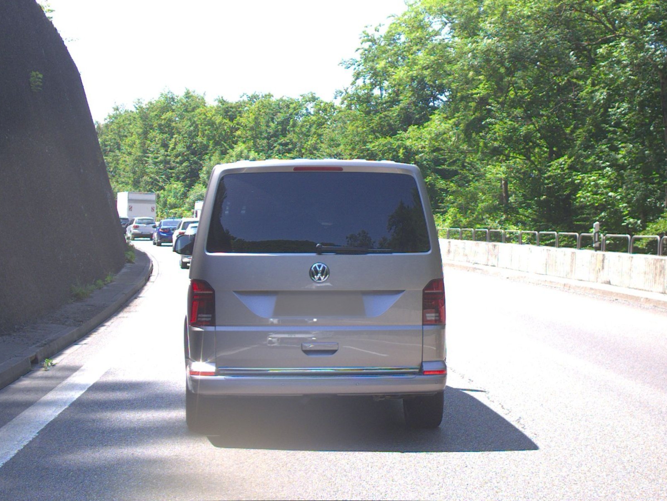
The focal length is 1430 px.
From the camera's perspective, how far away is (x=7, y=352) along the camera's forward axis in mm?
15400

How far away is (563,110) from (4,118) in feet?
136

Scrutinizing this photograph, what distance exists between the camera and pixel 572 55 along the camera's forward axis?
54.1m

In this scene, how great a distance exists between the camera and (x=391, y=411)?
9593mm

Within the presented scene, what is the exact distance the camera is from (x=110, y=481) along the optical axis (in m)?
8.55

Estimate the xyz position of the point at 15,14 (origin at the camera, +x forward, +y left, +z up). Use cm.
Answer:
(2572, 574, 424)

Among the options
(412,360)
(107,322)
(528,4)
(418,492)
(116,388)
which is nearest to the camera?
(418,492)

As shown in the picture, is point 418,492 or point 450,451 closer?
point 418,492

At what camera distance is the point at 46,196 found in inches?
909

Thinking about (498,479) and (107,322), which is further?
(107,322)

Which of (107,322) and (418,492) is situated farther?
(107,322)

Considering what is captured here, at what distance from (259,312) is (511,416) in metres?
2.88

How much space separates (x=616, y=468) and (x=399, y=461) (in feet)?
4.51

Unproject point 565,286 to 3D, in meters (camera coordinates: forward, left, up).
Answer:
(33.00, -5.35, -0.83)

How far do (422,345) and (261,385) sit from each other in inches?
42.8

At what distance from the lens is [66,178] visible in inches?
1037

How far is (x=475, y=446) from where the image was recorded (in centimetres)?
979

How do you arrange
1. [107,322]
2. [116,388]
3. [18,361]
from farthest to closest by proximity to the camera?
[107,322] → [18,361] → [116,388]

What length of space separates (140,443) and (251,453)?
2.75ft

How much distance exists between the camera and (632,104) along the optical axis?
48.6m

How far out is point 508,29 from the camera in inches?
2153

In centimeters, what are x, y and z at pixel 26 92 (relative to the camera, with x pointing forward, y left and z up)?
(2420, 522, 267)

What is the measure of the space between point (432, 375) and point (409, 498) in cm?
147
